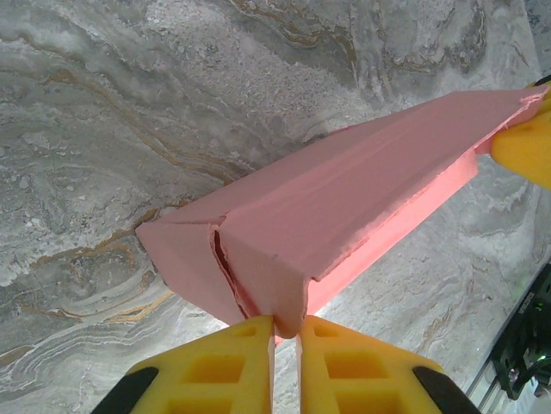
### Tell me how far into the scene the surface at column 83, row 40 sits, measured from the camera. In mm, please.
~171 mm

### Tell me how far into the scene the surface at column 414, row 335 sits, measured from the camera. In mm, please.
~306 mm

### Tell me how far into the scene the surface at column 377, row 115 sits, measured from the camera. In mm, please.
~293 mm

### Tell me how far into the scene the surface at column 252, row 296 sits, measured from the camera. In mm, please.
~100 mm

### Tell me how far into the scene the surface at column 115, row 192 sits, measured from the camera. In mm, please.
~176 mm

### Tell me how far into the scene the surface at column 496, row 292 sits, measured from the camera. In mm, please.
~393 mm

